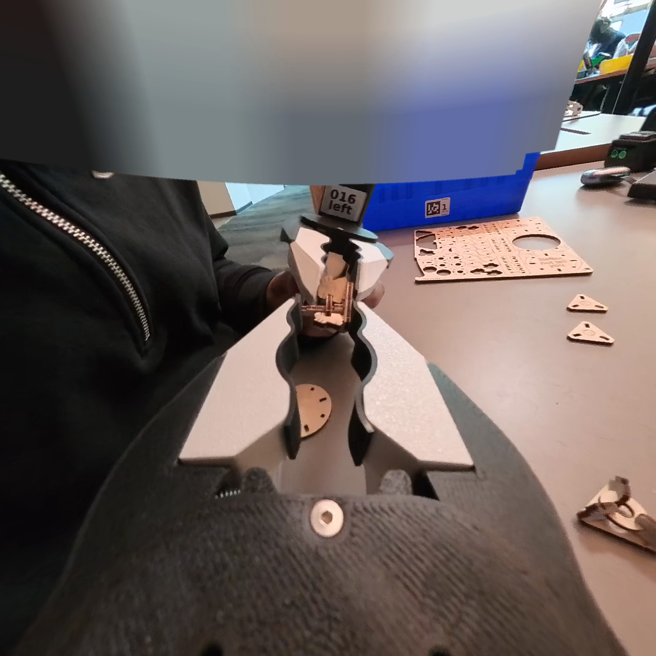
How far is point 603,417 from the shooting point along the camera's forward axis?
0.18 m

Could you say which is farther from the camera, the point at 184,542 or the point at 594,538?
the point at 594,538

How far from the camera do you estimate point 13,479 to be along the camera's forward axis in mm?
134

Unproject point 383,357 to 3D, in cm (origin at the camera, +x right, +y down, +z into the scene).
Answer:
(1.9, 1.0, 9.4)

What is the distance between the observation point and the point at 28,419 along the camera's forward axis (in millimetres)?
140

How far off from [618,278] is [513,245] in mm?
120

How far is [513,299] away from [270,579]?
1.092 ft

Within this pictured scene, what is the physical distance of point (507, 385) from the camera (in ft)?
0.70

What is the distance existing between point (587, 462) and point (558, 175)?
0.67 m

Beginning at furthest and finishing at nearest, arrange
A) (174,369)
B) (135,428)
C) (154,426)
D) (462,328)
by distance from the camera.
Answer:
(462,328) → (174,369) → (135,428) → (154,426)

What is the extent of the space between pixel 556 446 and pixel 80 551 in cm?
22.9

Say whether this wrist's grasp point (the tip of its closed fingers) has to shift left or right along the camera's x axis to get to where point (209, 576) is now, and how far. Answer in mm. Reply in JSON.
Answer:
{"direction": "left", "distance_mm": 19}

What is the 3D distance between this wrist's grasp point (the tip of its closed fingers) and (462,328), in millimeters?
181

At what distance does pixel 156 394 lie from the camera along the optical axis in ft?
0.72

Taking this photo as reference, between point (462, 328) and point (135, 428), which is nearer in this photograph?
point (135, 428)

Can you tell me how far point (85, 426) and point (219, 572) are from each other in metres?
0.18

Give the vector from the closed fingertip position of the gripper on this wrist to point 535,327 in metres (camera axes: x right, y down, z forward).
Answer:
(0.193, 0.014, 0.103)

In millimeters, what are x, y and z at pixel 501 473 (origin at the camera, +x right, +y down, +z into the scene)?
(38, 32, 61)

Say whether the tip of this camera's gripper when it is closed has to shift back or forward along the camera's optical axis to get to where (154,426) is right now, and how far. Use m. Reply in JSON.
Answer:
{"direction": "back", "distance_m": 0.082}

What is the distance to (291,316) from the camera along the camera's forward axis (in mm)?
119

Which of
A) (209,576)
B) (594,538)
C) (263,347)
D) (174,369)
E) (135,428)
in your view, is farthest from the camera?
(174,369)

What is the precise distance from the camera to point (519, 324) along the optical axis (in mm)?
262

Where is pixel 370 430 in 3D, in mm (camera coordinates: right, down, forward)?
(11, 26, 70)

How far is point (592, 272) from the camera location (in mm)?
299

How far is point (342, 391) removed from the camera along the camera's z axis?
0.24 m

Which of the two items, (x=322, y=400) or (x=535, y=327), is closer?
(x=322, y=400)

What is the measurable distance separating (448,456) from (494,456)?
0.036 feet
